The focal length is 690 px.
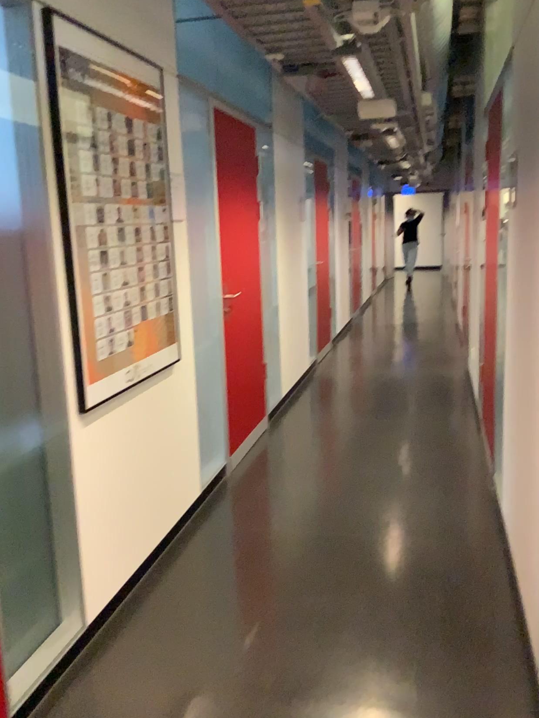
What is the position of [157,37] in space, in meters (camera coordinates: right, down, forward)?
(-0.47, -1.37, 2.93)

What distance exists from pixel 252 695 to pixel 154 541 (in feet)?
3.32

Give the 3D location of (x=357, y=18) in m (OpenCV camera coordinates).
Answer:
(0.39, -1.49, 2.99)

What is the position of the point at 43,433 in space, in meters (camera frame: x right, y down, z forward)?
(-0.75, 0.25, 2.31)

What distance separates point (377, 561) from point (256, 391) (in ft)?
6.74

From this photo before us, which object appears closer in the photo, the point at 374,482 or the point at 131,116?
the point at 131,116

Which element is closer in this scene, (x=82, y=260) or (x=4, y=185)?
(x=4, y=185)

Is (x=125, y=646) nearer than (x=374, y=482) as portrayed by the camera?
Yes

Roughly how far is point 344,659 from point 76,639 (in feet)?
3.03

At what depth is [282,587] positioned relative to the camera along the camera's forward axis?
282cm

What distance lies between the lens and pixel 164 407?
10.3 ft

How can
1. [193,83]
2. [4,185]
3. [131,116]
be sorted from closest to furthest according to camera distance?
[4,185]
[131,116]
[193,83]

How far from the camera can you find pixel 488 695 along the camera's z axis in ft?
7.04

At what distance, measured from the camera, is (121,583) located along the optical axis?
2.80 meters

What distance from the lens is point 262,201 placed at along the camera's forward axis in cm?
482

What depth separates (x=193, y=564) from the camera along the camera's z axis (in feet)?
9.99

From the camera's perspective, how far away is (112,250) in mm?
2545

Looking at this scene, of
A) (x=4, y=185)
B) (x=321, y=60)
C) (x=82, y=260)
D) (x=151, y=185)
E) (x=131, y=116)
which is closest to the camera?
(x=4, y=185)

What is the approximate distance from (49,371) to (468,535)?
2.04 meters

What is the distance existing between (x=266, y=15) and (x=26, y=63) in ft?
3.81

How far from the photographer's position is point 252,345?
472 centimetres

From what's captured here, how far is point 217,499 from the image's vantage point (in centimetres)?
375

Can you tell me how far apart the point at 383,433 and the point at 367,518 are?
1.41m
